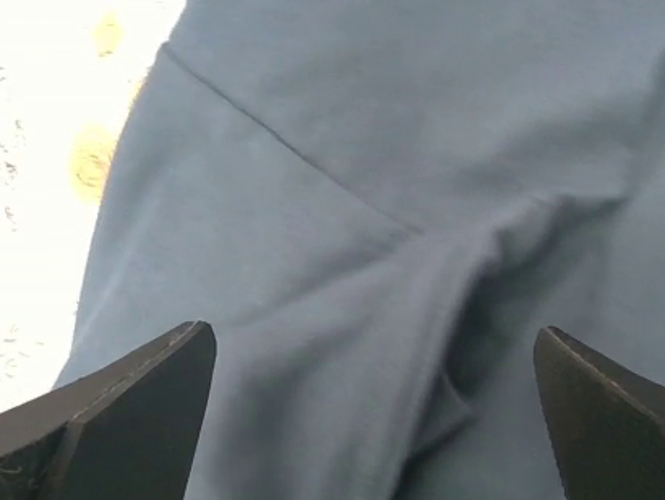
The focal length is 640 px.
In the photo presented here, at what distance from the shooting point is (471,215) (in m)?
0.201

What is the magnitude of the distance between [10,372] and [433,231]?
223mm

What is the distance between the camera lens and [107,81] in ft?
0.877

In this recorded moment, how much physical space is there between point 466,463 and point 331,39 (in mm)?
146

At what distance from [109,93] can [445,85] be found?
14.3 centimetres

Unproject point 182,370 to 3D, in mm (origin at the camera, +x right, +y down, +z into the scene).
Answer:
(-30, 25, 131)

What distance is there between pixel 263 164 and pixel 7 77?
14.2 cm

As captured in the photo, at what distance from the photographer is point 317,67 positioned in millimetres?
222

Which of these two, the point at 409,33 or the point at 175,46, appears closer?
the point at 409,33

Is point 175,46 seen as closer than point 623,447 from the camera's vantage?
No

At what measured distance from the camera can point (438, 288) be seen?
6.15 inches

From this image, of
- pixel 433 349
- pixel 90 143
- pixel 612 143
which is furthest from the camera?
pixel 90 143

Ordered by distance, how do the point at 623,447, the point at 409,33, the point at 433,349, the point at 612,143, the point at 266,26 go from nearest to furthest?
the point at 623,447, the point at 433,349, the point at 612,143, the point at 409,33, the point at 266,26

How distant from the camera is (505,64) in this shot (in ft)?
0.633

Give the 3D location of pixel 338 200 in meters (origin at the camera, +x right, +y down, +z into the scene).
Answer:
(0.002, -0.017, 0.222)

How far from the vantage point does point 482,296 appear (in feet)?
0.633

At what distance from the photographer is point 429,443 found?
0.625 feet

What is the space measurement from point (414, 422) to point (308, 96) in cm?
12.1

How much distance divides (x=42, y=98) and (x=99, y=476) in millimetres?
234

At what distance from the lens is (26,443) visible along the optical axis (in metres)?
0.080

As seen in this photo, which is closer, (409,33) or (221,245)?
(409,33)

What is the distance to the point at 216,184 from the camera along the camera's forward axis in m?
0.242

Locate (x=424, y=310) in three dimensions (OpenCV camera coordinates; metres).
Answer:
(0.023, 0.015, 0.157)
